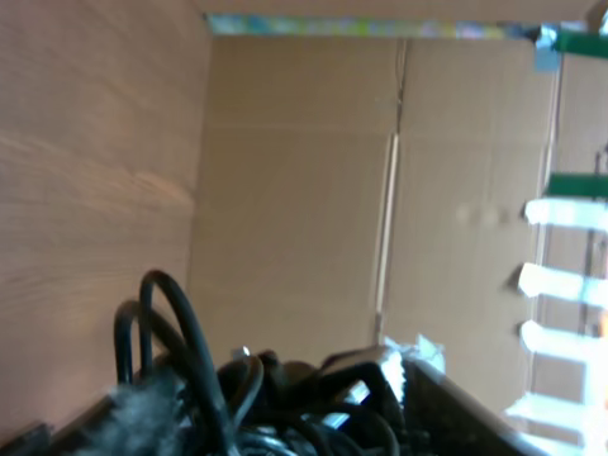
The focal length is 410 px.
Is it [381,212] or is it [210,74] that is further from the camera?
[210,74]

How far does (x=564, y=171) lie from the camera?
0.811 metres

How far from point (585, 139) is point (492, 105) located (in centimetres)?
18.7

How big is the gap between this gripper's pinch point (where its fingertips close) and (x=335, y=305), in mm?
791

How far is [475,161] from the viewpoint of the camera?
83.8cm

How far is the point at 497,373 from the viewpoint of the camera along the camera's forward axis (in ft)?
2.678

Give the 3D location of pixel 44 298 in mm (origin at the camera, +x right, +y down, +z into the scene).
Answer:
(-336, 91, 522)

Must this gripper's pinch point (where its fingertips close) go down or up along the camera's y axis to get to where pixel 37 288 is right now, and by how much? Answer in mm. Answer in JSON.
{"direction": "down", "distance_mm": 42}

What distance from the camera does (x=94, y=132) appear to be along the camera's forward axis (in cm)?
58.6

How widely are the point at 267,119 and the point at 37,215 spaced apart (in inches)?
21.08

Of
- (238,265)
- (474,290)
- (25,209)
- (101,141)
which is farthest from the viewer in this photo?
(238,265)

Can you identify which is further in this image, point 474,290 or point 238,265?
point 238,265

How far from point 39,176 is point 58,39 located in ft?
0.571

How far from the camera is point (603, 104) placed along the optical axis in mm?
805

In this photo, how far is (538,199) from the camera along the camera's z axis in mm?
816

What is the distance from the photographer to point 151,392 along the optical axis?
0.239 feet

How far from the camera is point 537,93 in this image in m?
0.826

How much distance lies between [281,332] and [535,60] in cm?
76.3

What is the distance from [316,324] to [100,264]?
0.446m

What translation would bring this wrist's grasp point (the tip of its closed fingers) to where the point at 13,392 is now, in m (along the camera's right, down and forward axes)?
(-0.350, 0.165, 0.392)

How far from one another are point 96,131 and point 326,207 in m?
0.466

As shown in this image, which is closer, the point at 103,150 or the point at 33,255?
the point at 33,255

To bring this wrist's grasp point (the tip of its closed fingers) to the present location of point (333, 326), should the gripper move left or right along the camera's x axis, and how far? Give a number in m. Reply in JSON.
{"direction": "right", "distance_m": 0.065}

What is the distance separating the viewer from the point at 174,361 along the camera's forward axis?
87mm

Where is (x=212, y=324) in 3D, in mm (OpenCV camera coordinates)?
(-204, 215, 912)

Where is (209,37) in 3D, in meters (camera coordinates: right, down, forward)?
(-0.215, -0.434, 0.929)

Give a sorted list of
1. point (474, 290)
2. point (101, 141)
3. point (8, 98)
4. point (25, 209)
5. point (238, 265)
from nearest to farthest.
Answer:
point (8, 98), point (25, 209), point (101, 141), point (474, 290), point (238, 265)
